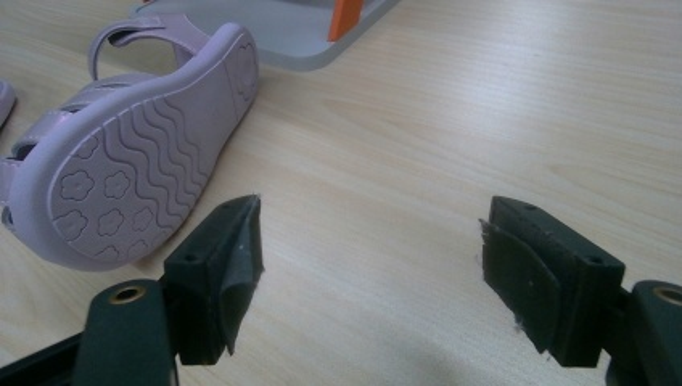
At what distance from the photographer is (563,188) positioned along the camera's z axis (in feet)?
0.588

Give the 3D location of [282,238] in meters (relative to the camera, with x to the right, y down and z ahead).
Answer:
(-0.029, 0.023, 0.173)

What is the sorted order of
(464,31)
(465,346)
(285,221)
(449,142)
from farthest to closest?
(464,31), (449,142), (285,221), (465,346)

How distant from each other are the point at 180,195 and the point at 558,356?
0.529 feet

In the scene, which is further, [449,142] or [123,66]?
[123,66]

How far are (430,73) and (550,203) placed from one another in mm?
129

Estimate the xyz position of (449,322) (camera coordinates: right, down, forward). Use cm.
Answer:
(4.4, 5.3, 14.1)

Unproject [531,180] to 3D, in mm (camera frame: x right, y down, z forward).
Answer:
(101, -6, 184)

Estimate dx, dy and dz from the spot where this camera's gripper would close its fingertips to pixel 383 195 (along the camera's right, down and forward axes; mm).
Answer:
(14, -5, 73)

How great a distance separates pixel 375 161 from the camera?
0.662 feet

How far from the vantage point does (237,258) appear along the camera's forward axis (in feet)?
0.267

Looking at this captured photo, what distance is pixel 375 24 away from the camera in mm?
309

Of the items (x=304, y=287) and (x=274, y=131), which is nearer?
(x=304, y=287)

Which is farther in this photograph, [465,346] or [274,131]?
[274,131]

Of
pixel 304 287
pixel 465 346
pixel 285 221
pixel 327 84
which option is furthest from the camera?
pixel 327 84

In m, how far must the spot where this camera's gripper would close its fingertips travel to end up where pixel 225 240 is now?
0.050

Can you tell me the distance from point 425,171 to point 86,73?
0.298m

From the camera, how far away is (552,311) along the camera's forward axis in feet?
0.235

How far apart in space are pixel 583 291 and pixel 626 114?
0.205 m

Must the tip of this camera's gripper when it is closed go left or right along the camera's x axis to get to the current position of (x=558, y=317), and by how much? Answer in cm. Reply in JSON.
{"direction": "right", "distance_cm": 3.5}

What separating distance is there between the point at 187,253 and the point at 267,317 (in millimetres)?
88

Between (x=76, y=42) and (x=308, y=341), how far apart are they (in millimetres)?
374

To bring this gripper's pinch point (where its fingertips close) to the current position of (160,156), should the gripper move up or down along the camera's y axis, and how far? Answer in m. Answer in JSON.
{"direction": "up", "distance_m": 0.022}

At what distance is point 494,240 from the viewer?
9.3 cm

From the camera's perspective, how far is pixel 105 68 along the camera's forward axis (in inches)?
11.79

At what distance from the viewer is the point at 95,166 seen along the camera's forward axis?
0.125 meters

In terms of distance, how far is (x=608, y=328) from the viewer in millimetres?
66
